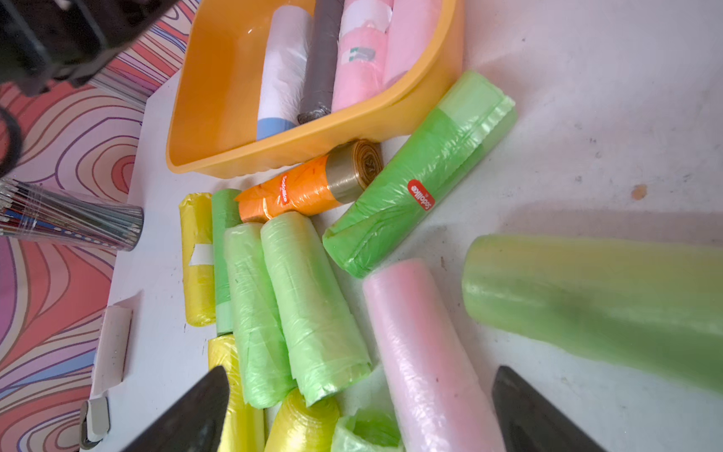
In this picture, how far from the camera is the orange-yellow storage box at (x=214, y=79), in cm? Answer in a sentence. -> Seen from the camera, the orange-yellow storage box at (x=214, y=79) lies at a depth of 39.7 cm.
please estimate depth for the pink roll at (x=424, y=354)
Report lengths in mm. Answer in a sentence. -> The pink roll at (x=424, y=354) is at a depth of 159 mm.
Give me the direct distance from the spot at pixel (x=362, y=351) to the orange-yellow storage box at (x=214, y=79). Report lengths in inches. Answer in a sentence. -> The straight-line distance between the spot at pixel (x=362, y=351) and the orange-yellow storage box at (x=214, y=79) is 15.7 in.
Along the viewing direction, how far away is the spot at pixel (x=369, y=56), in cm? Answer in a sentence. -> The camera is separated from the spot at pixel (x=369, y=56) by 21.2 cm.
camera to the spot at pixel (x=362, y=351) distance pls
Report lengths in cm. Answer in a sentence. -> The spot at pixel (x=362, y=351) has a depth from the camera of 20.4 cm.
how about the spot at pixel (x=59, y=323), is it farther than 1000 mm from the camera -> no
